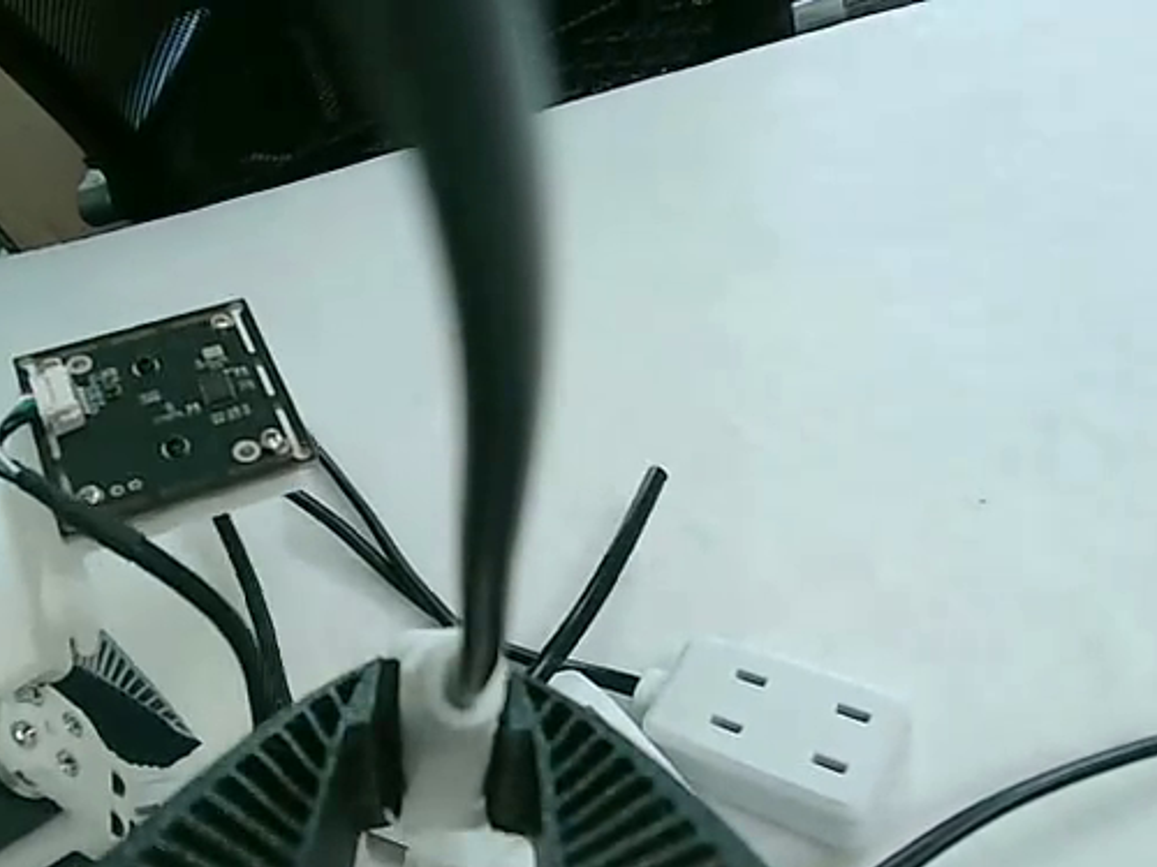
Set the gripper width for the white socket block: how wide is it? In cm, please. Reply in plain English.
Looks like 3.4 centimetres.
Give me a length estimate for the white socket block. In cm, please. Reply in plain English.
Around 5.7 centimetres long.
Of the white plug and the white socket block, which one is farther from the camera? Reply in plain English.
My answer is the white socket block.
